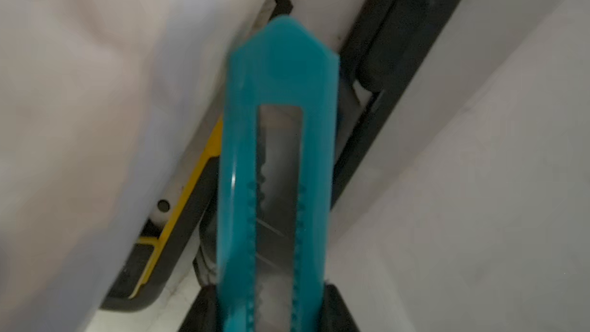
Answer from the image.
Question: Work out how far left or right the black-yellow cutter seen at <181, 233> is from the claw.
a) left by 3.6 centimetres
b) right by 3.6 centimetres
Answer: a) left by 3.6 centimetres

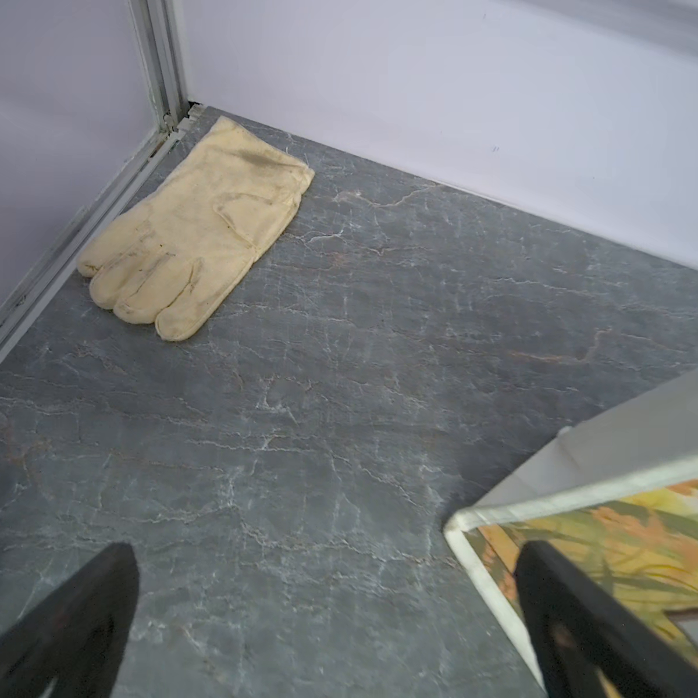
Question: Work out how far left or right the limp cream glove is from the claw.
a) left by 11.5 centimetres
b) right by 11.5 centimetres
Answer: a) left by 11.5 centimetres

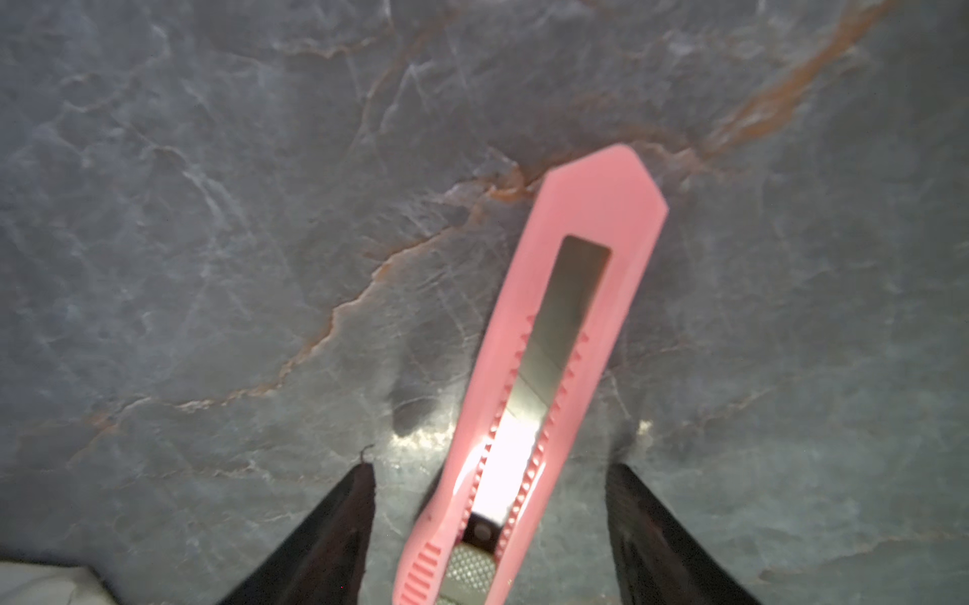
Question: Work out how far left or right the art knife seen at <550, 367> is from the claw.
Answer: Right by 1.5 centimetres

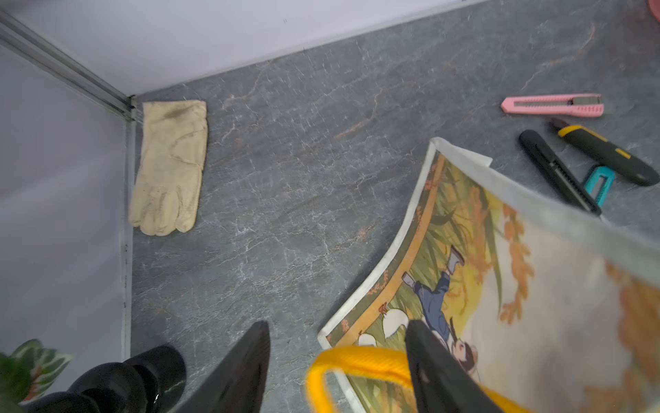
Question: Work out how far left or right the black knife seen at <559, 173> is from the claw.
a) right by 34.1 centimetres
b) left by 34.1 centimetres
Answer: a) right by 34.1 centimetres

